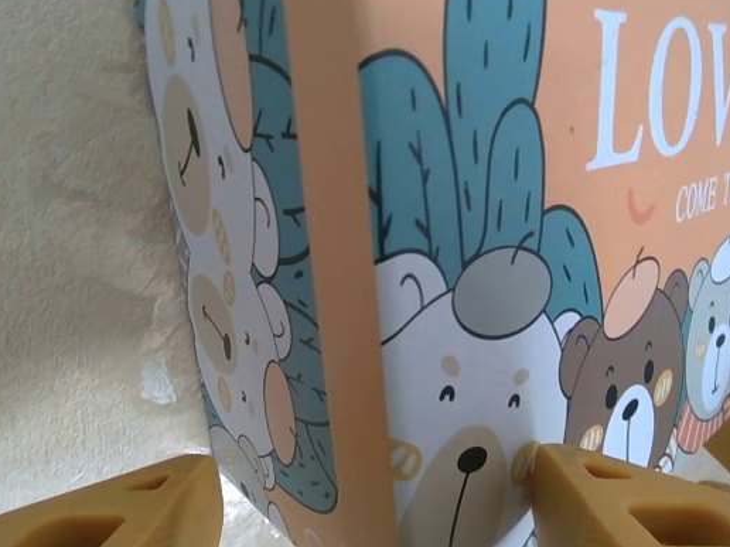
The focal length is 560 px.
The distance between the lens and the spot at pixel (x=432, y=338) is 0.07 meters.
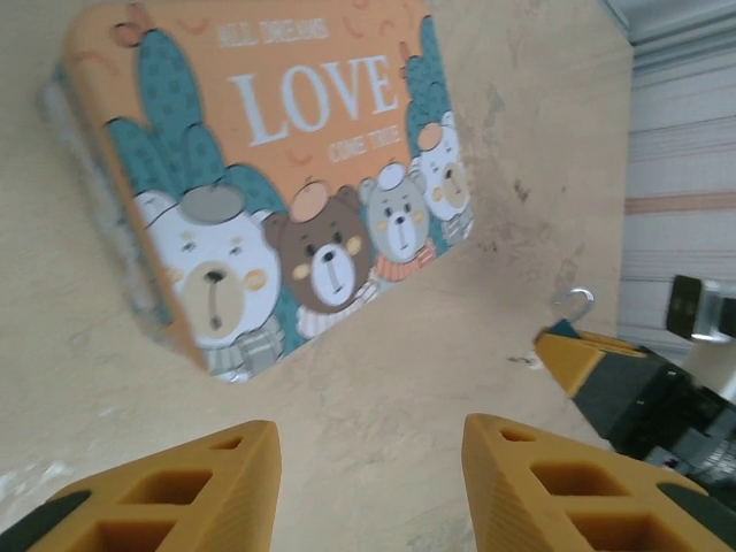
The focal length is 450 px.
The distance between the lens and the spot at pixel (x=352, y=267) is 0.20 meters.
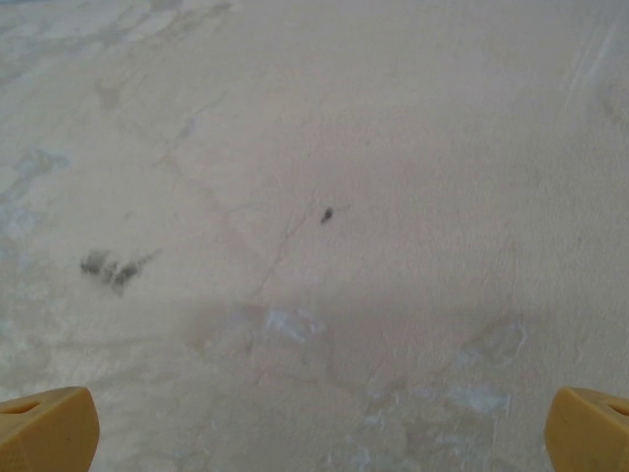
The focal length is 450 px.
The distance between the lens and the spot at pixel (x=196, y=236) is 0.21 meters.
